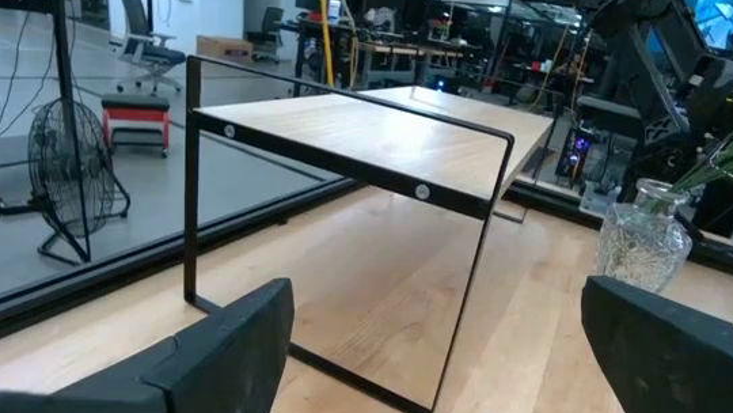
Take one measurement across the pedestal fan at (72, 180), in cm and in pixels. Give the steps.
Physical span ≈ 31.6 cm
Edges: (32, 186), (114, 175)
Span in the image = √((114 - 32)² + (186 - 175)²) = 83 px
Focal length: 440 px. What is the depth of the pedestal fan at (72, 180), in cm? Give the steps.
Distance from the camera = focal length × physical span / span in the image = 440 × 31.6 / 83 = 167.5 cm
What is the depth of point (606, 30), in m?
0.64
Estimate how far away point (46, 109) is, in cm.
152.7
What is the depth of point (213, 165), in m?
2.42
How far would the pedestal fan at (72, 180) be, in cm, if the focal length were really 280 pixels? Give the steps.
Distance from the camera = focal length × physical span / span in the image = 280 × 31.6 / 83 = 106.6 cm
